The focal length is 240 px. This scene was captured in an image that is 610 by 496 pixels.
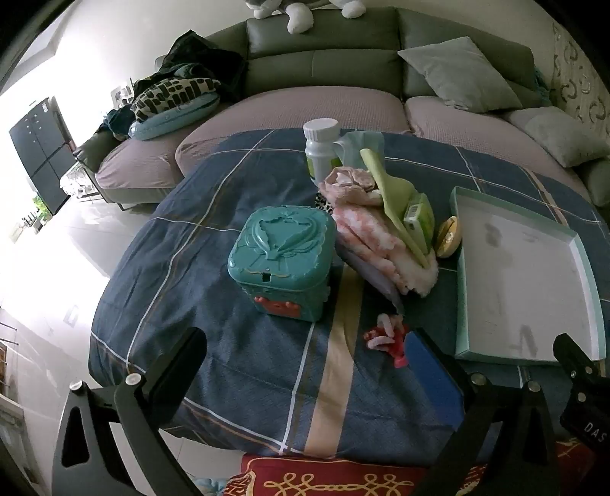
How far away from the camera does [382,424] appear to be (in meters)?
0.15

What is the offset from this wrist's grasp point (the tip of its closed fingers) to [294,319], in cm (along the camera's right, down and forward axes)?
(-0.9, 2.2, 9.9)

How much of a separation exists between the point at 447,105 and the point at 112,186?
162.0 centimetres

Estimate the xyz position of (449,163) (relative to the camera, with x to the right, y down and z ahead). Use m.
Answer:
(0.278, -0.189, 0.356)

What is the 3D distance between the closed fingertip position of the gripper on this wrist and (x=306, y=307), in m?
0.06

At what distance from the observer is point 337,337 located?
211 mm

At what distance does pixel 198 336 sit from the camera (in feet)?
0.31

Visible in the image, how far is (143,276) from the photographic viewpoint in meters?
0.28

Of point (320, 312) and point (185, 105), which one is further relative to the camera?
point (185, 105)

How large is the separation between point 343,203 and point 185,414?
0.907 ft

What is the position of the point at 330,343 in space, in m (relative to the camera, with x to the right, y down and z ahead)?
(0.025, 0.075, 0.208)

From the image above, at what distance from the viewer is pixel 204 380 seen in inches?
7.69

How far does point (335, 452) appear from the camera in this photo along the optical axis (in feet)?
0.47

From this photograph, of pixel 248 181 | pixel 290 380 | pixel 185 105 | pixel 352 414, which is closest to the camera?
pixel 352 414

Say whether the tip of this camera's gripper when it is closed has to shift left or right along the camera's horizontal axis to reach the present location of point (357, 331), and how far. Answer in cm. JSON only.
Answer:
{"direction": "right", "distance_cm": 5.1}

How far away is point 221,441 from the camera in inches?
6.55

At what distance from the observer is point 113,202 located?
107.0 cm

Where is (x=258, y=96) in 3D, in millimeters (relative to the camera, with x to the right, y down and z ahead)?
(-198, -720, 814)

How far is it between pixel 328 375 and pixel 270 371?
0.05m

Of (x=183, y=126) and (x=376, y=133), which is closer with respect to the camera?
(x=376, y=133)

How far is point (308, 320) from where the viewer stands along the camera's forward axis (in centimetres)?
22.2

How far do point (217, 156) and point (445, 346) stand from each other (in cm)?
52.6

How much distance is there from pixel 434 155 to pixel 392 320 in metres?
0.37

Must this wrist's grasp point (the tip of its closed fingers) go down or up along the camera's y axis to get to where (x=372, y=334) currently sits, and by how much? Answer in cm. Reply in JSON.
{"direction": "down", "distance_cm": 2.7}

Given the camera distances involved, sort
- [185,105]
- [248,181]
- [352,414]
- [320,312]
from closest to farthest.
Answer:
[352,414] → [320,312] → [248,181] → [185,105]

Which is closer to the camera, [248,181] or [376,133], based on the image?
[376,133]

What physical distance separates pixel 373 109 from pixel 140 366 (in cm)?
80.2
